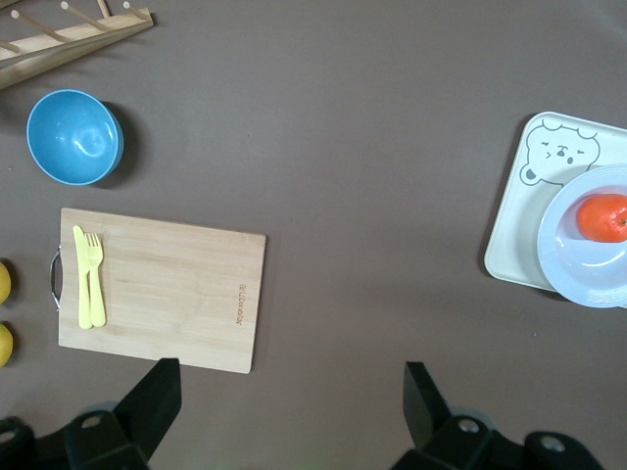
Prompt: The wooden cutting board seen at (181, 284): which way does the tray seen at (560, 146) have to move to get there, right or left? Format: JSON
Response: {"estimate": "left"}

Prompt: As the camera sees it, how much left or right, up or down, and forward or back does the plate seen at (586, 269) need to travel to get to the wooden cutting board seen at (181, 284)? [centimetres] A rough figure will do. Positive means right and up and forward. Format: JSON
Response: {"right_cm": -65, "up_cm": -2, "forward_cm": 1}

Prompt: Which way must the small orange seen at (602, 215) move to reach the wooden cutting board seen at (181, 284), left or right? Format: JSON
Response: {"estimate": "left"}

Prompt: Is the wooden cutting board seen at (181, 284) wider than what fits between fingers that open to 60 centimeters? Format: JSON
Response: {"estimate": false}

